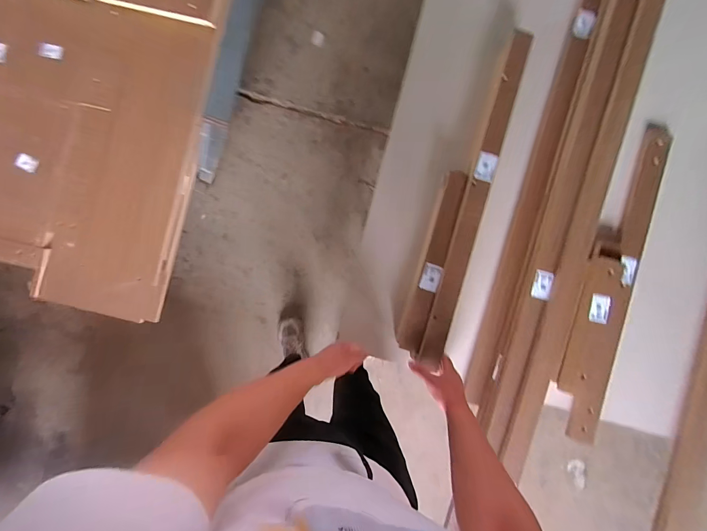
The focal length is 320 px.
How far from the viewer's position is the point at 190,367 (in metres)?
1.41

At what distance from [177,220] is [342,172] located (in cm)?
72.4

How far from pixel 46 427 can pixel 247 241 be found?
1.19 metres

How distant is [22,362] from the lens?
1442 mm

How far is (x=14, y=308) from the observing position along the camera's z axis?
1.41 meters

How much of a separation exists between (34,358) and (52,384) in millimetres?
147

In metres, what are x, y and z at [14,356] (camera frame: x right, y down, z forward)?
(-1.561, 0.420, 1.452)

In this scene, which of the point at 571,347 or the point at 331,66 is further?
the point at 331,66

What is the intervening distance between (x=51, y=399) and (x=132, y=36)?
154.3cm

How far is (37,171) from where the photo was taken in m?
0.99

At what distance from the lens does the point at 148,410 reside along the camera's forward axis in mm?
1387

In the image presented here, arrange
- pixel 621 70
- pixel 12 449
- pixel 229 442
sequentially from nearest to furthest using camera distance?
pixel 229 442 < pixel 621 70 < pixel 12 449

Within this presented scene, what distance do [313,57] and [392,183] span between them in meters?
1.02

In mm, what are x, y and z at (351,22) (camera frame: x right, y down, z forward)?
(-8, -1068, 1384)

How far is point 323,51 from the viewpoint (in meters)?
1.44

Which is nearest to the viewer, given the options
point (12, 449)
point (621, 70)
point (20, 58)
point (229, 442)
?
point (229, 442)

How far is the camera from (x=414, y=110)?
0.79m

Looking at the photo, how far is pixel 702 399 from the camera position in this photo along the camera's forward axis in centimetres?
75.2

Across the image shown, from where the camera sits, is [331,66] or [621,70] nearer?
[621,70]

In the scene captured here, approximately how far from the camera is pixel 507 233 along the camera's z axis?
0.81 m

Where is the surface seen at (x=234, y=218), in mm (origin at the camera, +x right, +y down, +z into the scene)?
(-546, -216, 1444)

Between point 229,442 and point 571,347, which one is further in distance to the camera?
point 571,347

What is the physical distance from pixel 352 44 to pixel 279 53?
333 mm
